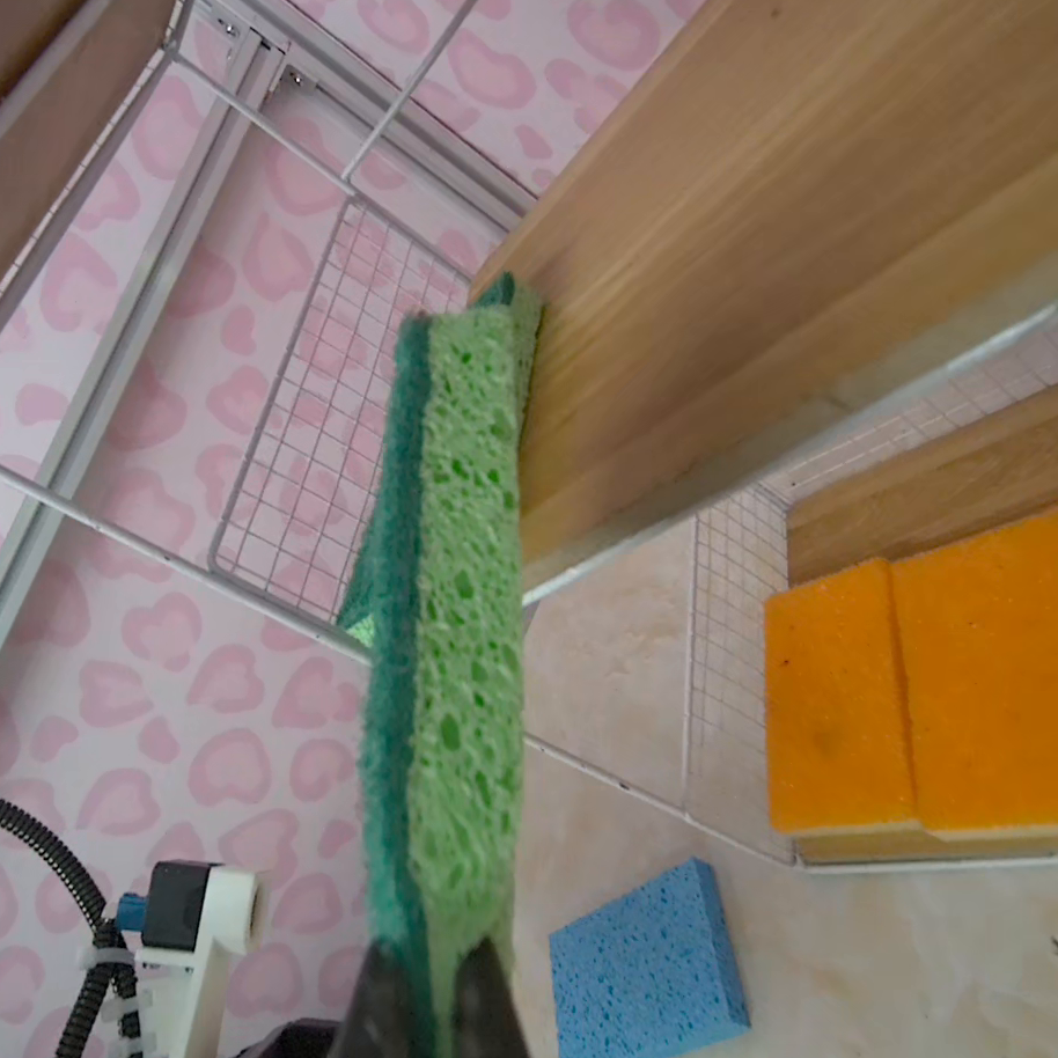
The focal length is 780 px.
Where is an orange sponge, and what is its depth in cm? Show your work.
Position in the image: (1027, 755)
Edge pixels: (967, 539), (1043, 836)
Apparent size = sqrt((1043 - 967)^2 + (836 - 539)^2) = 307 px
Actual size: about 11.5 cm
Distance from the camera = focal length * actual size / apparent size = 780 * 11.5 / 307 = 29.2 cm
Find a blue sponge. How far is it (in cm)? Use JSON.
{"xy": [649, 1001], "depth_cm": 40.2}
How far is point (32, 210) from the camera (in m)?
0.24
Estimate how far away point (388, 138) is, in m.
0.65
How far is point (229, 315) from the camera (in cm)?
64.6
